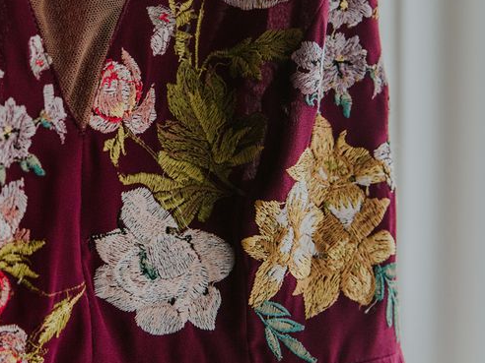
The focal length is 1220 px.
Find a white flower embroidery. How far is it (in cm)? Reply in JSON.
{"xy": [161, 268], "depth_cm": 62.6}
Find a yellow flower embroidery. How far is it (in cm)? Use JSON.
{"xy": [282, 241], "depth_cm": 62.7}
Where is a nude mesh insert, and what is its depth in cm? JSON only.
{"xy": [80, 28], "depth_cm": 60.8}
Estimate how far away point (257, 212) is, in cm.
62.3
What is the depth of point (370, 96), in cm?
65.7
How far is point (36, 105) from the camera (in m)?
0.587
